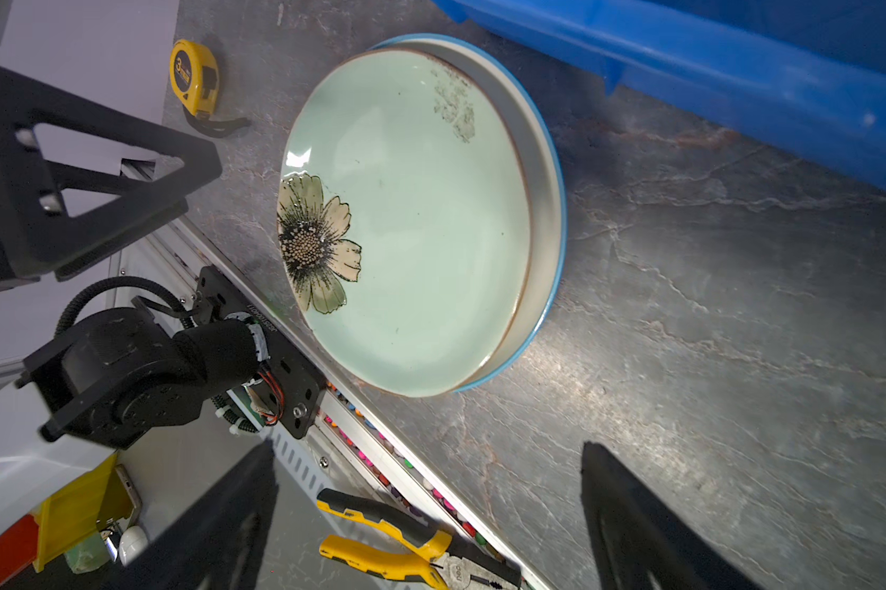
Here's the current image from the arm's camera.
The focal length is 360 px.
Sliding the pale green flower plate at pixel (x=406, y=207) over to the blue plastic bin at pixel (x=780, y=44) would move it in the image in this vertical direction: up.
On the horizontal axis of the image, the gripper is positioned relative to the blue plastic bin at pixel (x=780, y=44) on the left.
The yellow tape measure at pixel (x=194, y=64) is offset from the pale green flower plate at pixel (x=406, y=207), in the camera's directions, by 8.1 in left, 5.5 in up and 3.8 in forward.
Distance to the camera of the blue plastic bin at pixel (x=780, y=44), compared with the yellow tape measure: closer.
